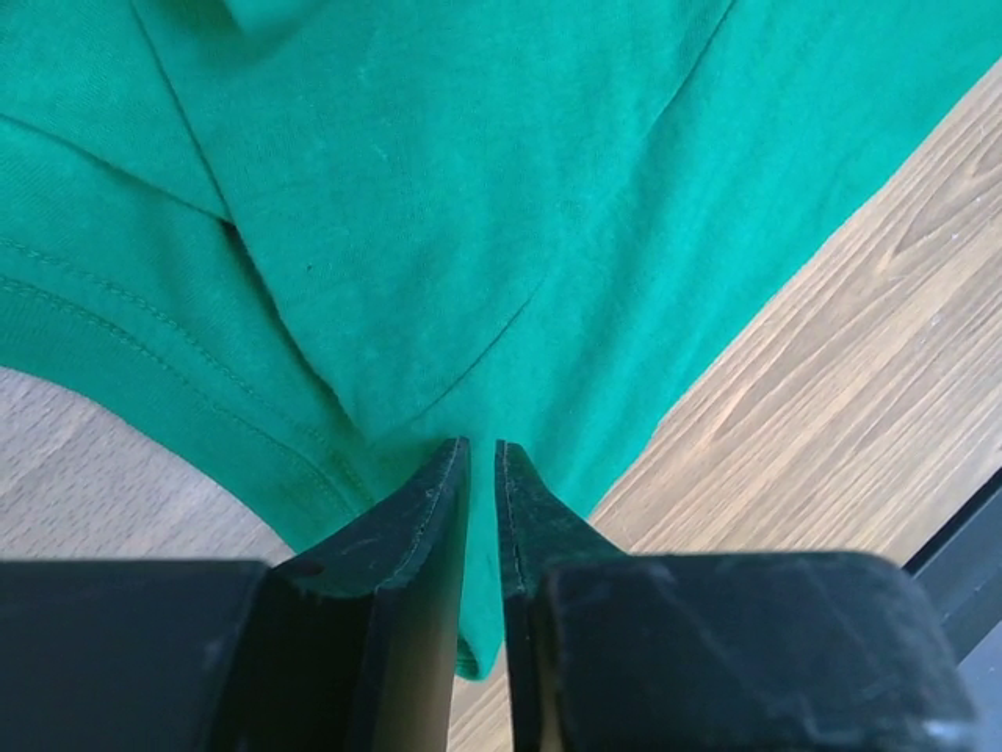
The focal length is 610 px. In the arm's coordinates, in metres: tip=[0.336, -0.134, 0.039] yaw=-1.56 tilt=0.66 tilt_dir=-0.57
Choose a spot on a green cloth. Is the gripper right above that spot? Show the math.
Green cloth: pixel (324, 238)
Going straight down, the gripper lands at: (462, 430)
Error right in the image ≈ -0.029 m
Error up in the image ≈ 0.051 m
Image right, in the arm's axes = (cos(yaw), sin(yaw)) = (cos(-1.56), sin(-1.56)) = (0.011, -1.000)
Image up, in the arm's axes = (-sin(yaw), cos(yaw)) = (1.000, 0.011)
Move = error right × image right + error up × image up = -0.029 × (0.011, -1.000) + 0.051 × (1.000, 0.011) = (0.051, 0.030) m
New position = tip + move = (0.336, -0.134) + (0.051, 0.030) = (0.387, -0.104) m
Distance to move = √(0.051² + 0.030²) = 0.059 m
Lined up (within 0.02 m)? 0.059 ≥ 0.02, so no
